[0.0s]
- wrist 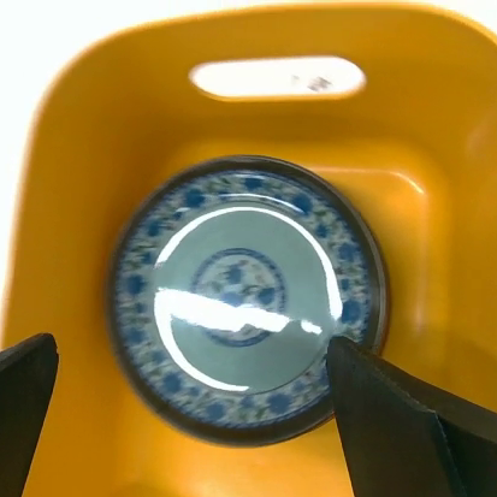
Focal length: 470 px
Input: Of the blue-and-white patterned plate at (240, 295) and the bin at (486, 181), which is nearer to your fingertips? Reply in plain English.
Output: Of the bin at (486, 181) and the blue-and-white patterned plate at (240, 295), the fingertips are closer to the blue-and-white patterned plate.
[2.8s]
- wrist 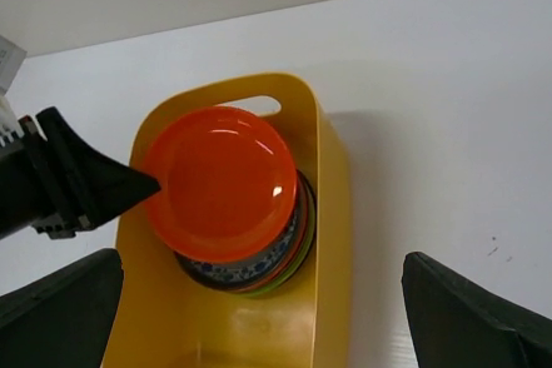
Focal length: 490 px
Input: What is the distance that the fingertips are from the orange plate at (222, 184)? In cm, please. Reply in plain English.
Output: The gap from the gripper tips to the orange plate at (222, 184) is around 31.0 centimetres.
